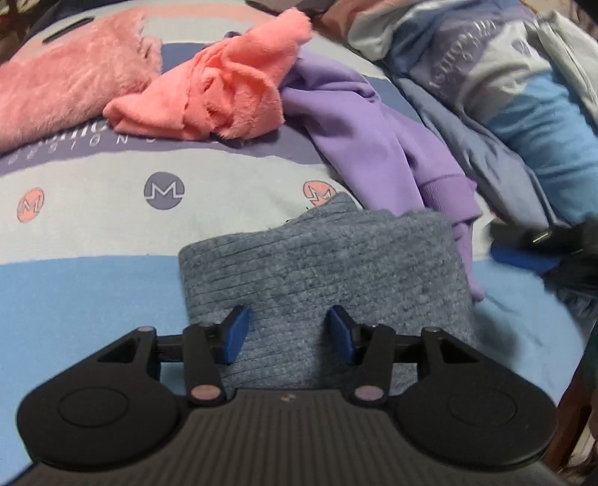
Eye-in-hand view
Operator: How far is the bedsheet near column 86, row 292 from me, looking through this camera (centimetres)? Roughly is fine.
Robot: The camera is 17 cm from the bedsheet near column 86, row 292.
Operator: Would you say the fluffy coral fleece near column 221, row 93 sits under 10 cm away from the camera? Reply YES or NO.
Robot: NO.
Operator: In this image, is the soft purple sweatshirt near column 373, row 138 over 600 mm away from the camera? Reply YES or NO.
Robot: NO.
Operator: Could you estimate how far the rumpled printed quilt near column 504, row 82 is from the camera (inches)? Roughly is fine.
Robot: 11 in or so.
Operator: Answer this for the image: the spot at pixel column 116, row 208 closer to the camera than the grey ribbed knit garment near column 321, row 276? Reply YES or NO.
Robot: NO.
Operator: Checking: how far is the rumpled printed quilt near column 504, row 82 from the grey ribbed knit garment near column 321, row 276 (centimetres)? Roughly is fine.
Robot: Straight line: 44 cm.
